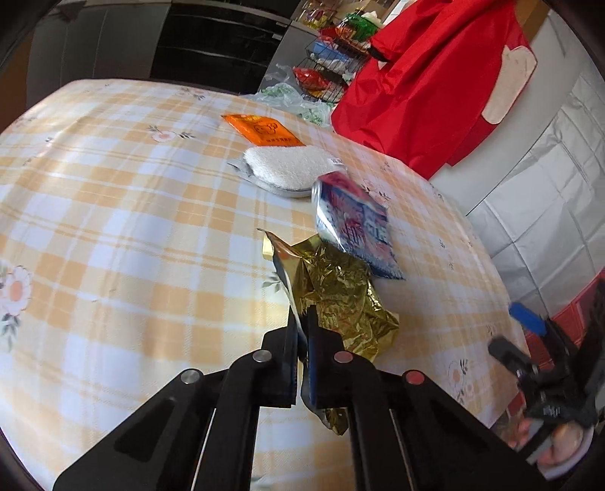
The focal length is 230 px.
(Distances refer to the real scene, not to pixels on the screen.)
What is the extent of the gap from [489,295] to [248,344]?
0.505m

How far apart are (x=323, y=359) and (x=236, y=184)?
19.1 centimetres

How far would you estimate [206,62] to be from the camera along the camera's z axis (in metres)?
1.175

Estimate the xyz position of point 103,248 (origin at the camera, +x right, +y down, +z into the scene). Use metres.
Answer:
(-0.140, -0.002, 0.121)

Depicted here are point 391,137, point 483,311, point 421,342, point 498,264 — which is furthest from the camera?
point 498,264

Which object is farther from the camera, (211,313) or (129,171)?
(129,171)

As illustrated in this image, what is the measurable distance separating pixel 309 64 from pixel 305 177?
144.2cm

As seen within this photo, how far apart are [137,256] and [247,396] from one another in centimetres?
13.0

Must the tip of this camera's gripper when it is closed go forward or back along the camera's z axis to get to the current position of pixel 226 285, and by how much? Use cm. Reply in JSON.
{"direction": "forward", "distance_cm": 2.4}

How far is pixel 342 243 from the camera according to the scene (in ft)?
0.528

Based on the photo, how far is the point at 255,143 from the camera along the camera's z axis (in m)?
0.264

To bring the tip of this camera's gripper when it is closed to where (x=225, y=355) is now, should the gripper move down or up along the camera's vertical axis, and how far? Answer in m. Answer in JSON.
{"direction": "down", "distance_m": 0.029}

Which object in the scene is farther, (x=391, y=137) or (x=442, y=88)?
(x=391, y=137)

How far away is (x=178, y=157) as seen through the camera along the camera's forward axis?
205 millimetres

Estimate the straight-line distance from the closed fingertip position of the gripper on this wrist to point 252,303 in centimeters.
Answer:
4.2

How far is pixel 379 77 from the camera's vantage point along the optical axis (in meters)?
0.484

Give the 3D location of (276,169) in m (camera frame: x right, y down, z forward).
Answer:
(-0.025, -0.085, 0.230)

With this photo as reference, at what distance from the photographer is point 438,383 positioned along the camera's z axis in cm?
18.2

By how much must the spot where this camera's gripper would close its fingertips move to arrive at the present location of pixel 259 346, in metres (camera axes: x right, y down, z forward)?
(-0.027, 0.027, 0.009)

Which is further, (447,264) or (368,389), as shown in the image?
(447,264)

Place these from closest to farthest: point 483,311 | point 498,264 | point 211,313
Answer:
point 211,313, point 483,311, point 498,264

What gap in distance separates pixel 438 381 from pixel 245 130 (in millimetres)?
380

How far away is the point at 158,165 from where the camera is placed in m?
0.187

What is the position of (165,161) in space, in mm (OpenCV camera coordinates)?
(-137, -91, 194)

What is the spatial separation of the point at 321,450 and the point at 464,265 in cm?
42.8

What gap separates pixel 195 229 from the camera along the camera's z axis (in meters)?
0.169

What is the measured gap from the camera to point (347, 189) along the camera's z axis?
19.8 centimetres
